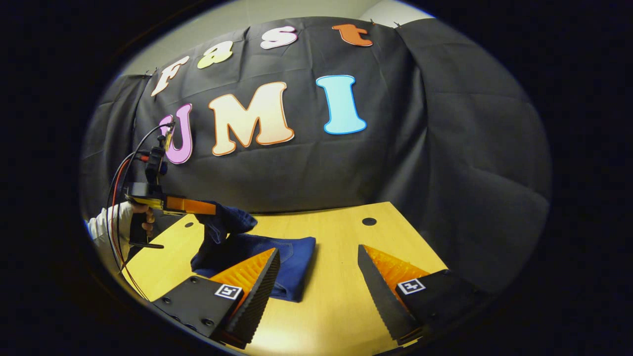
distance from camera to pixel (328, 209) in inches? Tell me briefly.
About 27.8 inches from the camera.
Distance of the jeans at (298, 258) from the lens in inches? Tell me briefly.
Somewhere near 14.4 inches.
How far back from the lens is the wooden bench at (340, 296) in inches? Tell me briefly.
Close to 10.4 inches.
